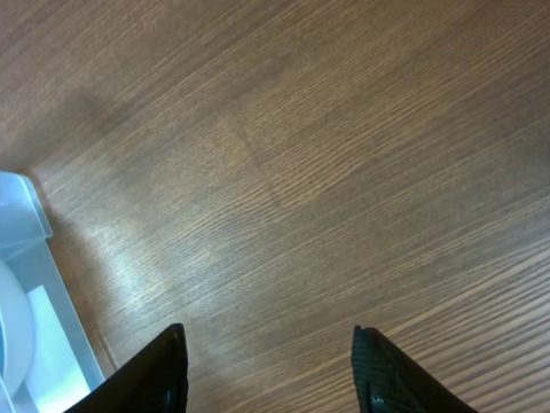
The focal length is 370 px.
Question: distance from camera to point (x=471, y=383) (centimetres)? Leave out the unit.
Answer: 27.5

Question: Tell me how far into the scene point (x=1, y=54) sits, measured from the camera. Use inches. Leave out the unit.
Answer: 14.5

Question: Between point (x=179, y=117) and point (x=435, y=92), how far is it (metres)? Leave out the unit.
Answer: 0.210

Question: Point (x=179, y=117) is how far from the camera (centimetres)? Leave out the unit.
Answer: 32.4

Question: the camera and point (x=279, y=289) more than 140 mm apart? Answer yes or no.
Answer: yes

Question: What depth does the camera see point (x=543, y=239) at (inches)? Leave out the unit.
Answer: 10.2

